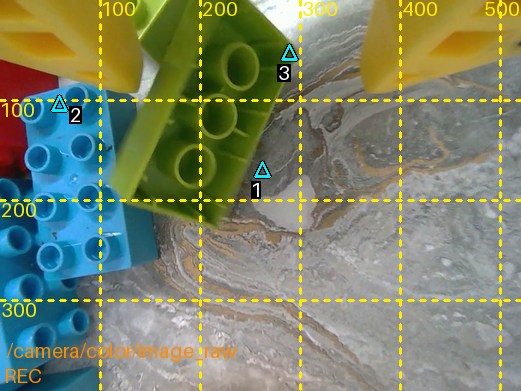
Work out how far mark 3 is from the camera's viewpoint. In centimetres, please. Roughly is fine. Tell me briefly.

The camera is separated from mark 3 by 10 centimeters.

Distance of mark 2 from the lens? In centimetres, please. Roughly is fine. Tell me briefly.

Mark 2 lies at roughly 10 centimeters from the camera.

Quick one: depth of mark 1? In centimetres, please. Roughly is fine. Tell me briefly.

The camera depth at mark 1 is 11 centimeters.

